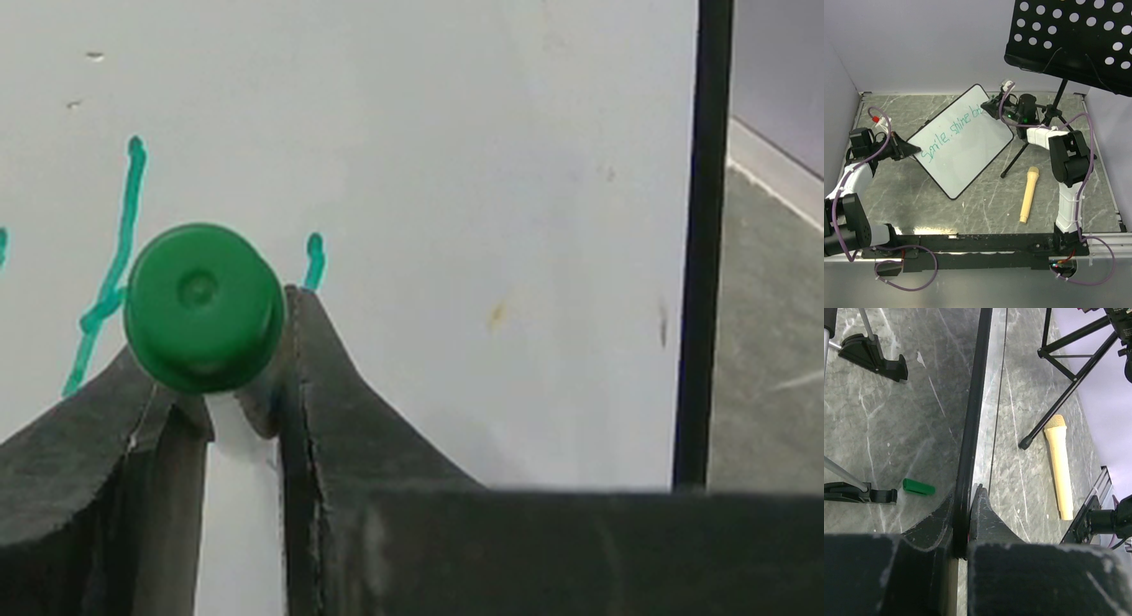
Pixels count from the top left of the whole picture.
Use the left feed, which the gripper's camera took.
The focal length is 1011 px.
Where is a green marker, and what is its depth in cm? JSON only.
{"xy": [204, 308], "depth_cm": 9.3}
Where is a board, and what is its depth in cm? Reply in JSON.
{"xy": [467, 70], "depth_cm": 18.3}
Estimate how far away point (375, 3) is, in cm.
18.6
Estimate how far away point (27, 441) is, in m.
0.092
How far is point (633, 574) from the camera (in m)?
0.033
